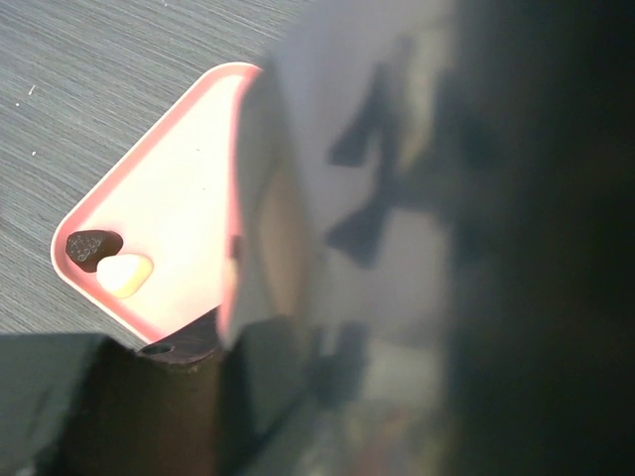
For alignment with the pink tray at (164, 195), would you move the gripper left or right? Left.
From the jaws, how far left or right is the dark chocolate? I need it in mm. About 154 millimeters to the left.
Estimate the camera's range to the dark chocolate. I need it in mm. Approximately 263 millimeters.
